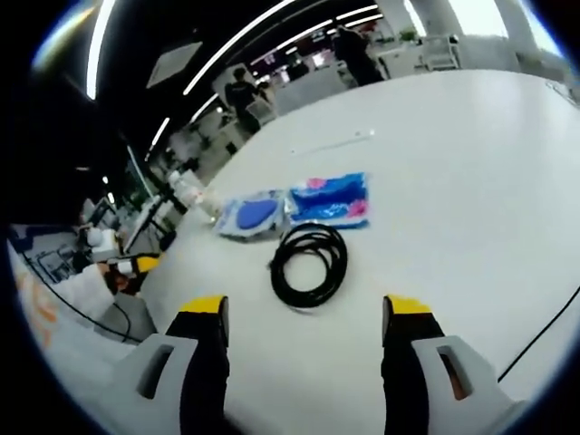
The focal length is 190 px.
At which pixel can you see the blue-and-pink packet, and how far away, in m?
(327, 199), 0.287 m

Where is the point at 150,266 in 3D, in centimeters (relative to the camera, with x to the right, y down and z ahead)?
(-29.5, 10.9, 28.1)

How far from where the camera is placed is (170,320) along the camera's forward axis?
0.974ft

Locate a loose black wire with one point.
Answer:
(542,332)

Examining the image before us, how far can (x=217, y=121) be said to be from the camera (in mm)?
3997

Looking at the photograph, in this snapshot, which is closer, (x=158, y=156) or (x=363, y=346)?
(x=363, y=346)

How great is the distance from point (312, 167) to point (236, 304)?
0.32 meters

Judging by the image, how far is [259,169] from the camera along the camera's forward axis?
577 mm

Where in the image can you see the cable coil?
(310, 263)

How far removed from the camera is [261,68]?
2.88 meters

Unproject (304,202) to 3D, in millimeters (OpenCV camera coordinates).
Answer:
(7, -15, 309)

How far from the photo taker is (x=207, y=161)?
13.862 feet

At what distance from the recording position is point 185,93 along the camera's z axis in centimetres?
336.0

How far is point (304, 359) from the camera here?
0.16 m

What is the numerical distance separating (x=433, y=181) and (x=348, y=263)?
169 mm

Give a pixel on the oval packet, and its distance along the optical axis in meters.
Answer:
(249,216), 0.380 meters

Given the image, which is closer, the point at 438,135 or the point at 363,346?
the point at 363,346

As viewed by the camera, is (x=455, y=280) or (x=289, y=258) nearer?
(x=455, y=280)

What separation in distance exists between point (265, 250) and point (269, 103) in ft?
8.97

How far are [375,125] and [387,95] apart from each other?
10.10 inches

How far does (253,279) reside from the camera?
274mm
